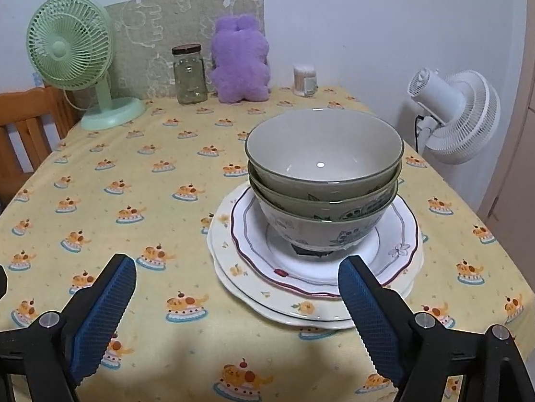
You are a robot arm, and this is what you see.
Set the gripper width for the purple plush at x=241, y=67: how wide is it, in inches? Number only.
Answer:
5.1
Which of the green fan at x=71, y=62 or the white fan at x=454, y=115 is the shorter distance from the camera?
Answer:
green fan
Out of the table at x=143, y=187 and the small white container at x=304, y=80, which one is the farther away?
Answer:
small white container
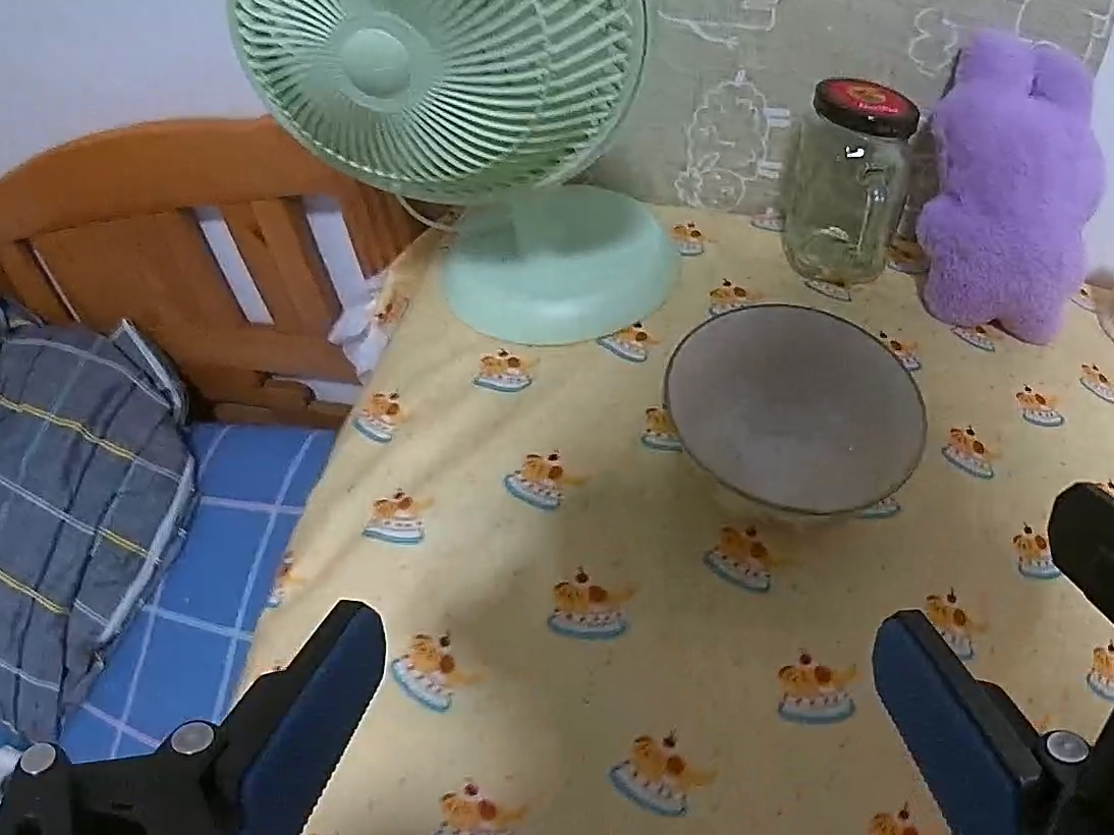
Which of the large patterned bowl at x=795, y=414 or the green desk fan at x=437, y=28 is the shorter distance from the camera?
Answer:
green desk fan
